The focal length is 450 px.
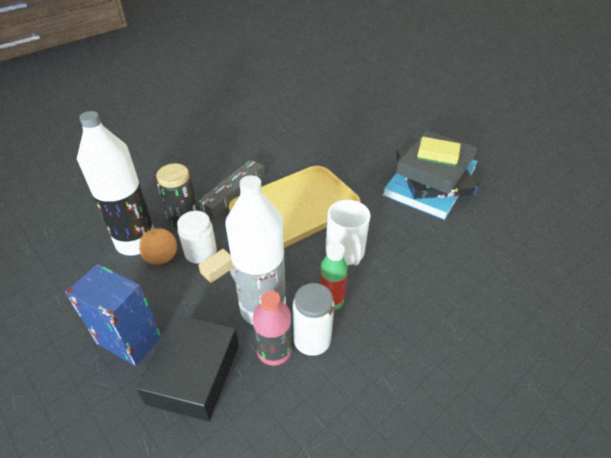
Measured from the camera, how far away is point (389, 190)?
1.084 meters

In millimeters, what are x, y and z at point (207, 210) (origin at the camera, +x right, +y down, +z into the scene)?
(-224, -43, 1029)

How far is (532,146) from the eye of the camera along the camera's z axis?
125.2 centimetres

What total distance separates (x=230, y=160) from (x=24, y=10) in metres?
1.012

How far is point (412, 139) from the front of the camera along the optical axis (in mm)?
1273

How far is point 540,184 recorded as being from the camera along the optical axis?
113.9 centimetres

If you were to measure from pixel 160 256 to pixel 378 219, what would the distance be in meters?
0.486

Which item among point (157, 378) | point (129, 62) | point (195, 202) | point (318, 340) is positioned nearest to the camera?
point (157, 378)

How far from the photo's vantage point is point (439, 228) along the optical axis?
3.366ft

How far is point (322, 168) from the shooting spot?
114.8 centimetres

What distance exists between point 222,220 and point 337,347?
40.7 cm

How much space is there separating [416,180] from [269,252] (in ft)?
1.663

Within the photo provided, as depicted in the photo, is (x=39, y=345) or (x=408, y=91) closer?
(x=39, y=345)

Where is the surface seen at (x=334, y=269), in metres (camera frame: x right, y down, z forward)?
(0.050, 0.070, 0.788)

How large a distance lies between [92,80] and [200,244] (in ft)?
3.069

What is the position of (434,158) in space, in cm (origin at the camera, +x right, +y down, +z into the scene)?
(30.2, -16.6, 105.9)

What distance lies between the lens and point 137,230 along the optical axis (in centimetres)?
92.5

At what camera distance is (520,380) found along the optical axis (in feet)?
2.531

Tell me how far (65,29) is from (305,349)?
156.0cm

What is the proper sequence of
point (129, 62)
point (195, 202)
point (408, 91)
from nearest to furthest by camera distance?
1. point (195, 202)
2. point (408, 91)
3. point (129, 62)

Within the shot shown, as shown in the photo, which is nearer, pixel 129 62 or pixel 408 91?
pixel 408 91

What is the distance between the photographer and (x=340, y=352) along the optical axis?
80.6cm
